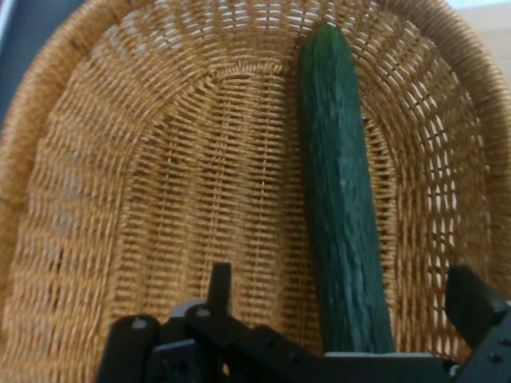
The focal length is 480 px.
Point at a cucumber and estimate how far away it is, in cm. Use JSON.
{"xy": [340, 199], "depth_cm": 25.5}
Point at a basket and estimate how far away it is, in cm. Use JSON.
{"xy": [160, 199], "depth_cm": 30.3}
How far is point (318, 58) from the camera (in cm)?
28.3
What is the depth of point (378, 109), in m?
0.307
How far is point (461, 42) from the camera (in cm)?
25.6
